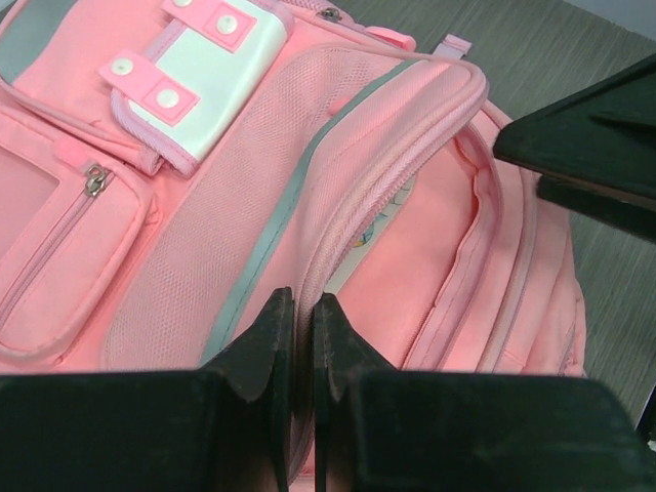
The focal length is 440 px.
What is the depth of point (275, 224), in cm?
20.3
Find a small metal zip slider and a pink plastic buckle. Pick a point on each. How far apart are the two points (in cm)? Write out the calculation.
Small metal zip slider: at (95, 173), depth ≈ 23.5 cm
Pink plastic buckle: at (128, 72), depth ≈ 25.0 cm
Difference in the image plane ≈ 6.1 cm
Depth difference = 25.0 - 23.5 = 1.5 cm
Straight-line distance = √(difference in the image plane² + depth difference²) = √(6.1² + 1.5²) = 6.3 cm
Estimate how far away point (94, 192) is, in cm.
23.0
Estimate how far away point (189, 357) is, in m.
0.204
